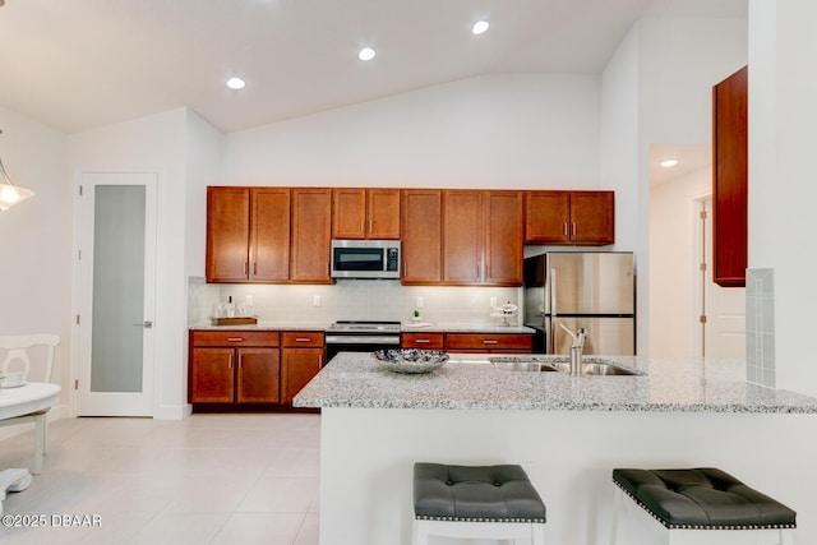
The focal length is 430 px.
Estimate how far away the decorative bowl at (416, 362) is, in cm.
207.4
